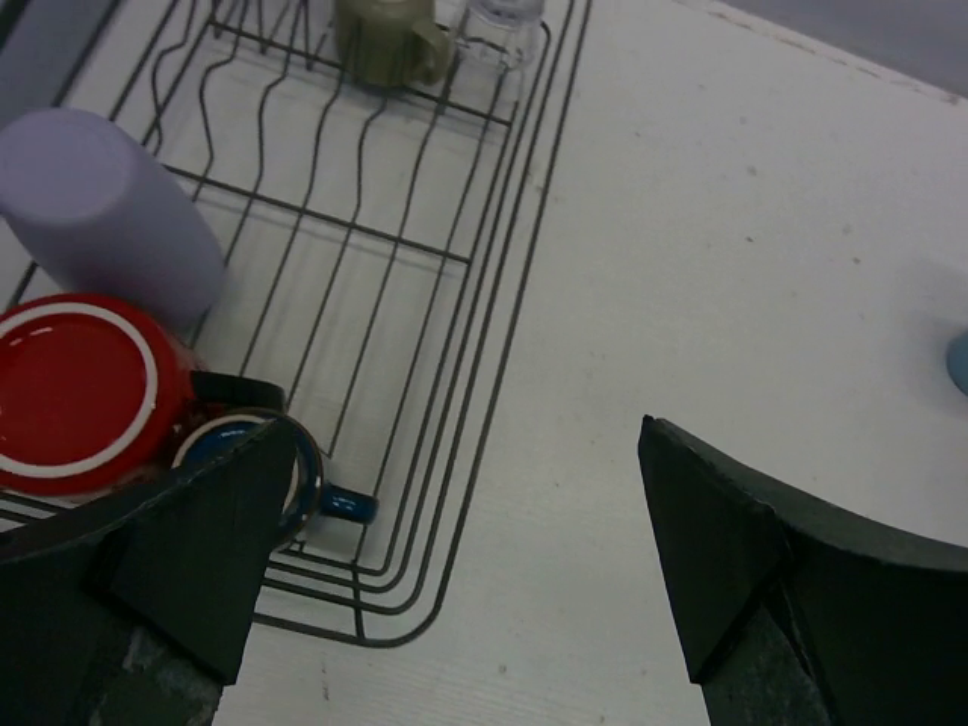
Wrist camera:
Suppose the red mug gets flicked horizontally so it crosses the whole picture before leaving. Does it go left or right? -> Right
Treating the picture as a map oriented with south at the top, which is further south: the red mug or the lavender tumbler? -> The lavender tumbler
Which side of the image has the lavender tumbler in it, right or left? -> Left
